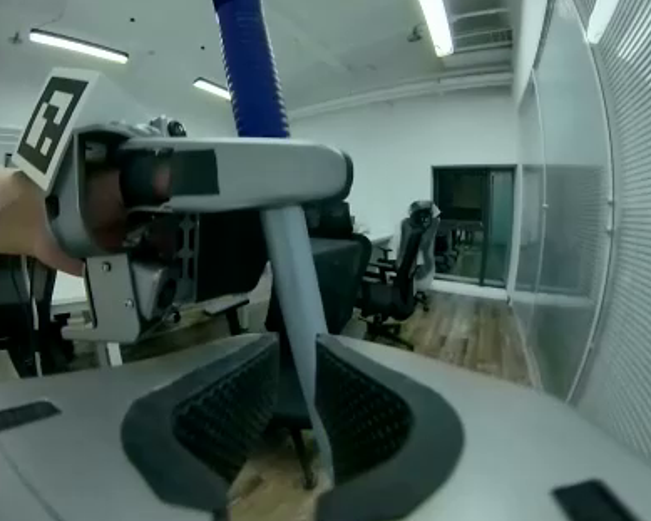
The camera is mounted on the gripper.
Query: Of the blue grip at (248, 59) and the point at (193, 5), which lies nearer to the camera?
Result: blue grip at (248, 59)
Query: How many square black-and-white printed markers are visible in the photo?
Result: One square black-and-white marker is visible.
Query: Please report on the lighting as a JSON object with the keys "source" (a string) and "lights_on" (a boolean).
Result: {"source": "ceiling light fixtures", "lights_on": true}
Query: Report the depth value at the point at (430, 165). I need it in centimeters. Leave out the unit.
Result: 367
Query: I'd like the distance from the camera to the point at (191, 191). I need it in centimeters. Leave out the unit.
Result: 9
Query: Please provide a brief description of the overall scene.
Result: The photo shows an indoor office-like space with white walls, wood-look flooring and black office chairs. In the foreground, two gripper jaws with dark textured pads surround the grey shaft of an object that has a blue section at its top. A hand is partly visible at the left beside a grey mechanical device, and translucent panels line the right side of the room.
